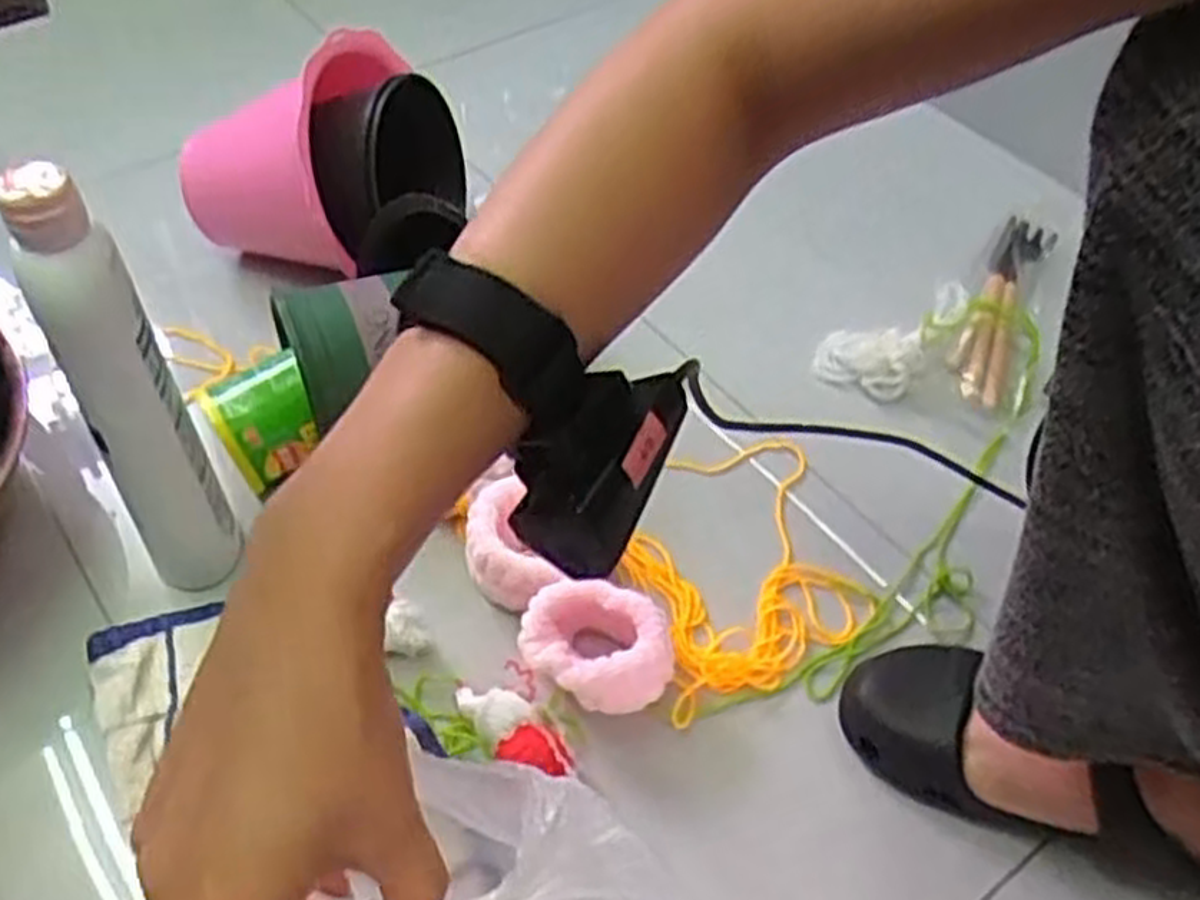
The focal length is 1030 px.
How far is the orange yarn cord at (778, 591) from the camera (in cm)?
61.3
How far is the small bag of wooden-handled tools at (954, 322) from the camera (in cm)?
75.2
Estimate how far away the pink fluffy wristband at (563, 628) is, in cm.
54.7
